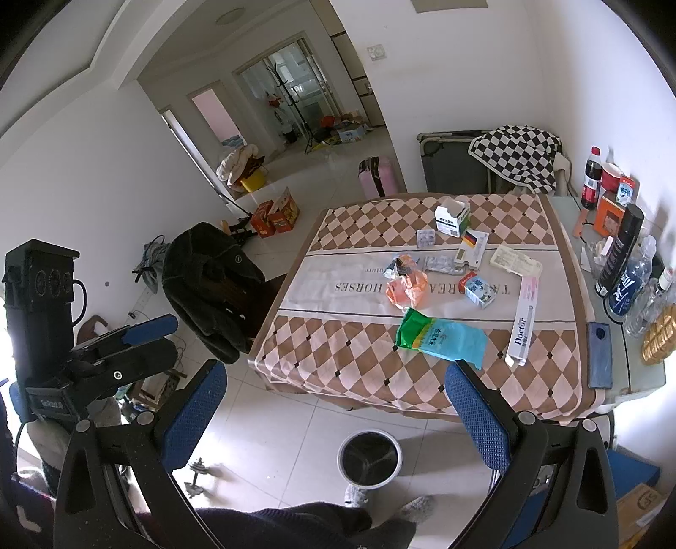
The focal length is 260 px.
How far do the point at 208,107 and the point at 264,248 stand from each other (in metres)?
2.702

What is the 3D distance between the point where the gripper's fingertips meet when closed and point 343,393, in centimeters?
45.4

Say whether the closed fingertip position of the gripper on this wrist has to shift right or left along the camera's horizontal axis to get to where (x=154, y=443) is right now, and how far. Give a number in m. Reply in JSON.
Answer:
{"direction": "left", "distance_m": 0.058}

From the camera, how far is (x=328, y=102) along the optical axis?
128.83 inches

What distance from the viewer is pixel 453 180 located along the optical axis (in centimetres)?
122.0

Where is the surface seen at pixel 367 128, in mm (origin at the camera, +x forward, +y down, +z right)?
(3393, -2357, 457)

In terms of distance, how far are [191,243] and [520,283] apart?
4.112ft

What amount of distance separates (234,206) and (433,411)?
334.4 centimetres

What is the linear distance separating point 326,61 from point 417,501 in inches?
174.98

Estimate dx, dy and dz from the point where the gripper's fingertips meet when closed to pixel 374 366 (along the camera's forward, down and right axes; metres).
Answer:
(0.409, 0.137, 0.079)

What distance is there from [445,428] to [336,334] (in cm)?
77.4

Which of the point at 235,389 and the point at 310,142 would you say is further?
the point at 310,142

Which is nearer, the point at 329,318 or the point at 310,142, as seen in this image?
the point at 329,318

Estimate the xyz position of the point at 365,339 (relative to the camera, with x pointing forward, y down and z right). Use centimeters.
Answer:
(58.9, 12.4, 6.5)

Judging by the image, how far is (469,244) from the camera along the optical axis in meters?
0.641

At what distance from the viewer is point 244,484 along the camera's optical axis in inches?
41.95

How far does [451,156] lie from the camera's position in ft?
3.667

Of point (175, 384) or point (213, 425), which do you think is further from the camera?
point (175, 384)

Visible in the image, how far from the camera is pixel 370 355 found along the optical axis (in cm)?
55.7

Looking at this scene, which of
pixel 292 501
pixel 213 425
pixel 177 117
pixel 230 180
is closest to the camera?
pixel 292 501

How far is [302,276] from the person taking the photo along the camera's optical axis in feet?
2.673

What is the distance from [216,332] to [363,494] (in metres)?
0.978

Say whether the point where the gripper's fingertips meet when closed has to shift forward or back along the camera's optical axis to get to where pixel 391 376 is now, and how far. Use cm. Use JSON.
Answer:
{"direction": "forward", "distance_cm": 37.8}

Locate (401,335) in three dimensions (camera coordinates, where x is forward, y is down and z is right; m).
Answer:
(0.493, 0.097, 0.124)

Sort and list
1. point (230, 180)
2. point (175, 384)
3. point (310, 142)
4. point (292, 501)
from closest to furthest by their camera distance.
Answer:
point (292, 501) → point (175, 384) → point (230, 180) → point (310, 142)

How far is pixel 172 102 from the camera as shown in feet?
7.498

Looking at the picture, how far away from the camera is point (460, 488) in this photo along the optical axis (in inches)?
29.49
